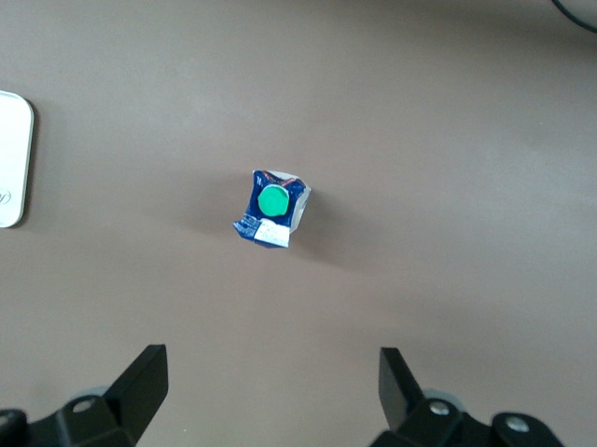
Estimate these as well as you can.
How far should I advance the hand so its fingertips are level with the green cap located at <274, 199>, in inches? About 9 in.
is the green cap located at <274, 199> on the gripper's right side nope
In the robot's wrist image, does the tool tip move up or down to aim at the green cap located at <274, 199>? Shift up.
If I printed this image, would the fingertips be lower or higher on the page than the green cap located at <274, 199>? The fingertips are lower in the image.
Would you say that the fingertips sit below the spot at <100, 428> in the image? Nope.
